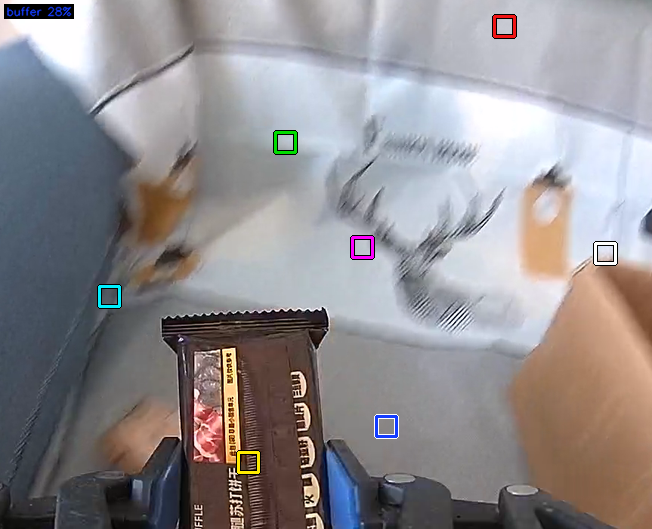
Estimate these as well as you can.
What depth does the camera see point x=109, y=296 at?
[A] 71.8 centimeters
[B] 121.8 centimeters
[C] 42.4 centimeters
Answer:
[C]
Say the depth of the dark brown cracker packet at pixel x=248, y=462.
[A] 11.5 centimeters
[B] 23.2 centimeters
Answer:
[A]
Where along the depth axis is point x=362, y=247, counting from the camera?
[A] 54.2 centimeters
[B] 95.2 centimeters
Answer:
[A]
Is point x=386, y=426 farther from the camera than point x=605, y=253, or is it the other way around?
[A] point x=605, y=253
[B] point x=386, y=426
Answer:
[A]
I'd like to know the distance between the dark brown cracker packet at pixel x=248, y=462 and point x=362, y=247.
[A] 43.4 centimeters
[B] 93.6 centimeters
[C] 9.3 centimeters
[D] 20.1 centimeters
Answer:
[A]
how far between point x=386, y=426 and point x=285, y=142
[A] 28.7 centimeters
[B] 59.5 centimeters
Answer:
[A]
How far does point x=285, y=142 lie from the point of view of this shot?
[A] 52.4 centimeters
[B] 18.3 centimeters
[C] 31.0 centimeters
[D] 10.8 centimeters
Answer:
[A]
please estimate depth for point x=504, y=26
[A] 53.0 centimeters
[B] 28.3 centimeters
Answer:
[A]
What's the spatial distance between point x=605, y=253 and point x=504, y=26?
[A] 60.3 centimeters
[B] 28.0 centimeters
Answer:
[B]
